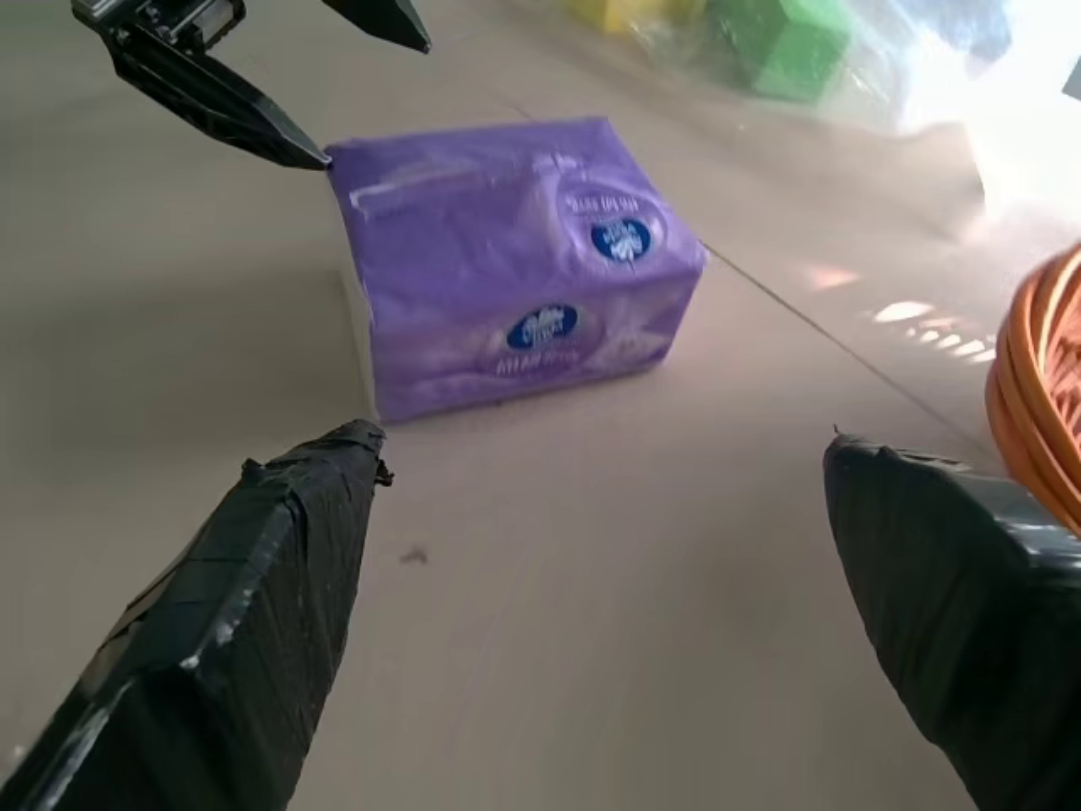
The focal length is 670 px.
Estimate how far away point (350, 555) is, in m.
0.089
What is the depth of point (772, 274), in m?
0.330
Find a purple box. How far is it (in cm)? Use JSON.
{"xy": [524, 261], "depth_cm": 22.5}
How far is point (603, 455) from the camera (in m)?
0.246
